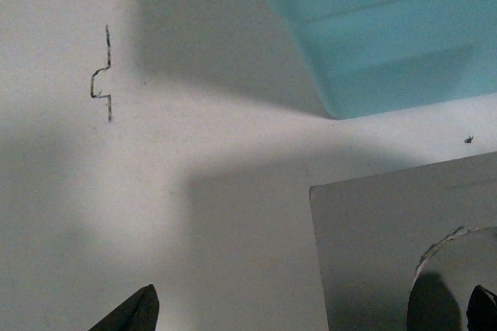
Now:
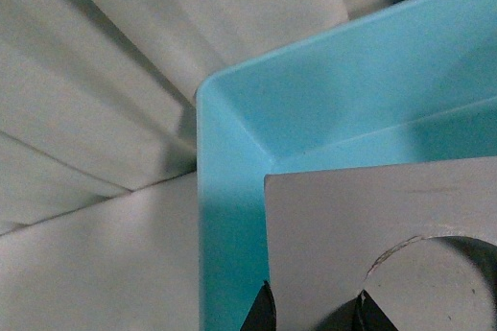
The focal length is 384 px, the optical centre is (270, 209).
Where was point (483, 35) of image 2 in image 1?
out of view
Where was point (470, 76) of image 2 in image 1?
out of view
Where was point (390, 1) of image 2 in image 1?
out of view
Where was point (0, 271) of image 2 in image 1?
out of view
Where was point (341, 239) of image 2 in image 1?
moved
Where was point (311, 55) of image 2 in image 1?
out of view
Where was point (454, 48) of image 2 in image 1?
out of view
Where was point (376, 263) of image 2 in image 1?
moved
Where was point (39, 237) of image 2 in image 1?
out of view
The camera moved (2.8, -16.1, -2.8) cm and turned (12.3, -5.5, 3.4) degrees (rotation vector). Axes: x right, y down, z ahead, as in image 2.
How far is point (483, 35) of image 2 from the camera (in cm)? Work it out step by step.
Match in image 1: out of view, so can't triangulate
Depth by eye ≈ 21.6 cm
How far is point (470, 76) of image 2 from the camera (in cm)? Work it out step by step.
Match in image 1: out of view, so can't triangulate
Depth by eye ≈ 24.6 cm
